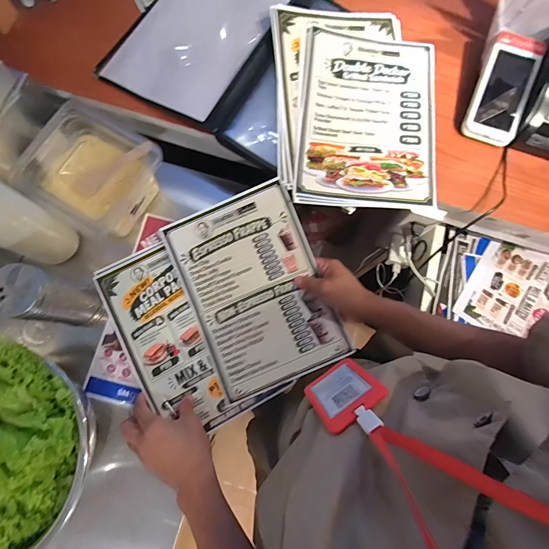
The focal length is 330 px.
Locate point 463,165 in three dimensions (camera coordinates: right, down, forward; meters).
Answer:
(0.303, -0.175, 0.530)

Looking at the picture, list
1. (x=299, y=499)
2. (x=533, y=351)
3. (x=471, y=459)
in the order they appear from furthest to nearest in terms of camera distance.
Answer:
(x=533, y=351)
(x=299, y=499)
(x=471, y=459)

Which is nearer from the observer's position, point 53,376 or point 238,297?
point 53,376

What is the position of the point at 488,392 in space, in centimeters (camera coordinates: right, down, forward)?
(16.7, 9.2, 26.1)

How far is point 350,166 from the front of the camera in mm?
501

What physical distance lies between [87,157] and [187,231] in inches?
7.62

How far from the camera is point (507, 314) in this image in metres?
0.598

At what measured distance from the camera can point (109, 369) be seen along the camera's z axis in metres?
0.504

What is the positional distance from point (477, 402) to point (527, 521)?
0.104 m

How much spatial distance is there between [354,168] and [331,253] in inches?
31.60

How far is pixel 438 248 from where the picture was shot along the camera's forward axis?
0.650 metres

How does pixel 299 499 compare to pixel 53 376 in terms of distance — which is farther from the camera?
pixel 53 376

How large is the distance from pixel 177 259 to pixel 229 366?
186 mm

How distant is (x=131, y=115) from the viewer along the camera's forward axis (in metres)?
0.527

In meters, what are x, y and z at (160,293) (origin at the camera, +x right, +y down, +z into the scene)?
(-0.184, 0.031, 0.529)

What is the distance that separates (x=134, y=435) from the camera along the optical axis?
42.6 centimetres

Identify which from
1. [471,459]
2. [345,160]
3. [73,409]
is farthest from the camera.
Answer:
[345,160]

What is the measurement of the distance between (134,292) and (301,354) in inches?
11.15

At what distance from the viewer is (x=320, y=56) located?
0.525 m

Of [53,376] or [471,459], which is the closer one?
[471,459]

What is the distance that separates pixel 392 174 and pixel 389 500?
414mm

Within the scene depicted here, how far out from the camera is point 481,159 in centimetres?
53.0

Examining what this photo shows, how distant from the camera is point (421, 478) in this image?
0.233 m
